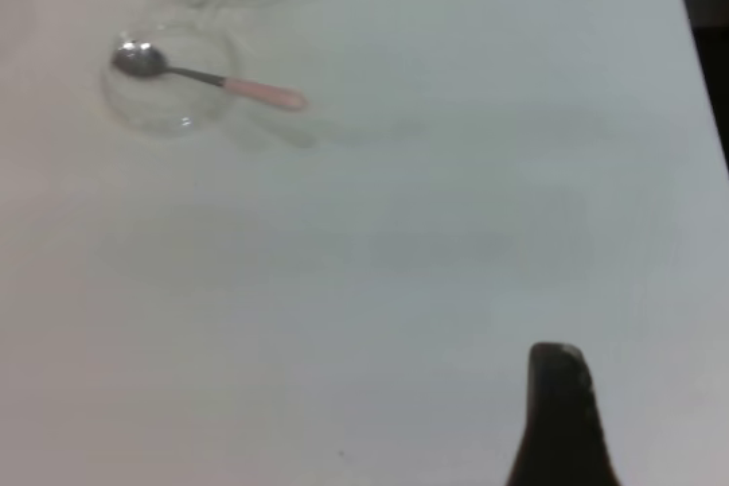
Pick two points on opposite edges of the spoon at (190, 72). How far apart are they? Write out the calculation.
Physical size ≈ 12.9 cm
Endpoints: (114, 53), (305, 101)
Size in pixels = √((305 - 114)² + (101 - 53)²) = 197 px
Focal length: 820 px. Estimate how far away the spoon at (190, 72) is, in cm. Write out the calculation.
Depth = focal length × physical size / size in pixels = 820 × 12.9 / 197 = 53.7 cm
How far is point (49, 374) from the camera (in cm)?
44.1
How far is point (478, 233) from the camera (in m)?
0.493
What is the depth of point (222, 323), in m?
0.459
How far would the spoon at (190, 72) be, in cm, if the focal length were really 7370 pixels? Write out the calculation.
Depth = focal length × physical size / size in pixels = 7370 × 12.9 / 197 = 482.6 cm
